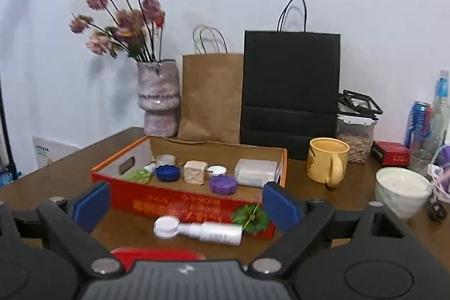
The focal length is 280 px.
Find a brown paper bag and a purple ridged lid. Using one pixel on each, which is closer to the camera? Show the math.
Brown paper bag: at (212, 78), depth ≈ 79.6 cm
Purple ridged lid: at (220, 184), depth ≈ 52.3 cm
Depths: 52.3 < 79.6
Answer: purple ridged lid
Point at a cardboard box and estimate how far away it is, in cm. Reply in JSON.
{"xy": [191, 203], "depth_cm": 41.1}
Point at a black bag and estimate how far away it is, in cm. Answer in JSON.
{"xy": [290, 74], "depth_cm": 64.8}
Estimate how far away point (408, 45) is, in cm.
56.5
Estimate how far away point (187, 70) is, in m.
0.851
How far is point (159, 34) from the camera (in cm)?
89.7
